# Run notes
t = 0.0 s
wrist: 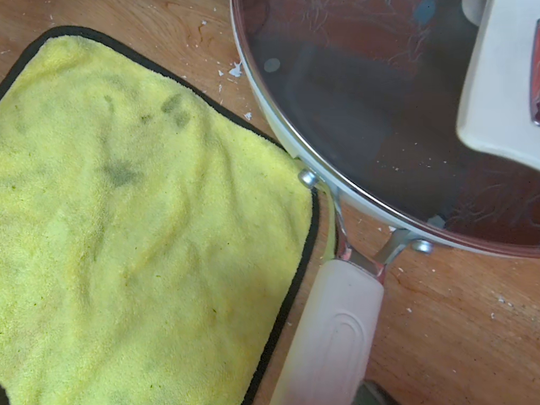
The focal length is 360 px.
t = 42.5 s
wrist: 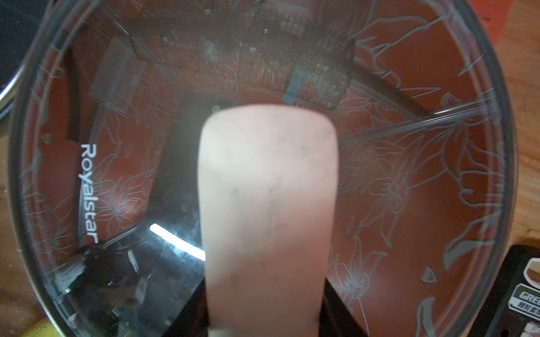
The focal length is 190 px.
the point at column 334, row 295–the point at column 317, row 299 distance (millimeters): 11
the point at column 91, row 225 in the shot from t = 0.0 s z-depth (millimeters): 247
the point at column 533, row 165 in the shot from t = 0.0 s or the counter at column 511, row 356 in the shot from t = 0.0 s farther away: counter at column 511, row 356 in the shot from t = 0.0 s
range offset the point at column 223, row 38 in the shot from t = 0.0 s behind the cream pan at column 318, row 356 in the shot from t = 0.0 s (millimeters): 174
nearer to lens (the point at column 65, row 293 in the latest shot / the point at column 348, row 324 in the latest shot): point at column 348, row 324 in the latest shot
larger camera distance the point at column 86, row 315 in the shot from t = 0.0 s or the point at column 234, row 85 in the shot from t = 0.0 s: point at column 234, row 85 in the shot from t = 0.0 s
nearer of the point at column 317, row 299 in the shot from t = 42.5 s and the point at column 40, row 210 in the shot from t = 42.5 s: point at column 317, row 299 in the shot from t = 42.5 s
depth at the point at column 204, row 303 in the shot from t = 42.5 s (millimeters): 70
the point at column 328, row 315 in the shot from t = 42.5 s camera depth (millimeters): 65
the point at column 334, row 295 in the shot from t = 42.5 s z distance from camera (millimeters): 72
